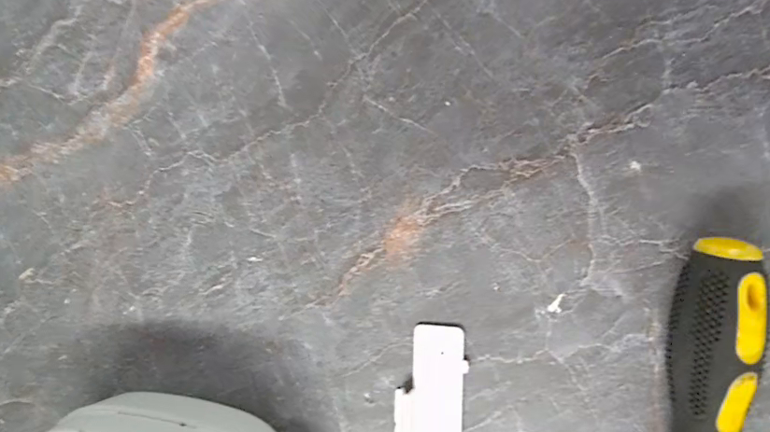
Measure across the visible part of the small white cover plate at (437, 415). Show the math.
Actual size ≈ 2.3 cm
Edge pixels: (393, 415), (461, 417)
Size in the image = √((461 − 393)² + (417 − 415)²) = 68 px
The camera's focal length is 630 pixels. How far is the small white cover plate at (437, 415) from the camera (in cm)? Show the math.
Distance = focal length × actual size / size in the image = 630 × 2.3 / 68 = 21.3 cm
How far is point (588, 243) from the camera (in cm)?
20.0
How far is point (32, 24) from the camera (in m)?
0.242
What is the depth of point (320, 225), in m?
0.219
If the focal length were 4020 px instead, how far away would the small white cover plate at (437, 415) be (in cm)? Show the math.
Distance = focal length × actual size / size in the image = 4020 × 2.3 / 68 = 136.0 cm
